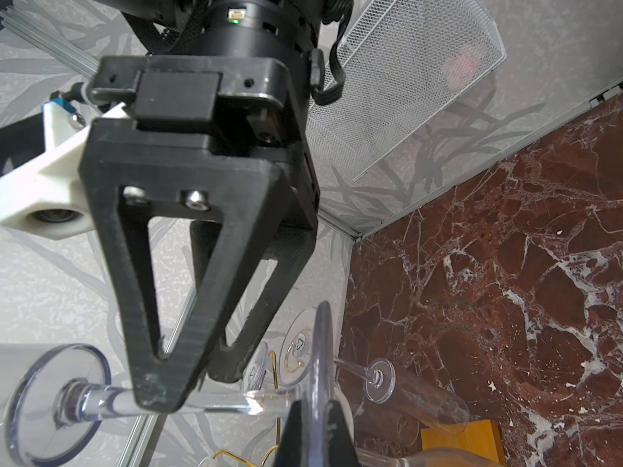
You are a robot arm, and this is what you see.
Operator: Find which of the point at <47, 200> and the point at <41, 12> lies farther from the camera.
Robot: the point at <41, 12>
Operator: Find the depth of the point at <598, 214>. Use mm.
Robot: 439 millimetres
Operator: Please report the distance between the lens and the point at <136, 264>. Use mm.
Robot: 104 millimetres
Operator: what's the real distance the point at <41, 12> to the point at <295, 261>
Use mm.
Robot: 878 millimetres
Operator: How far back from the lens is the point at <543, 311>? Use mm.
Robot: 444 millimetres
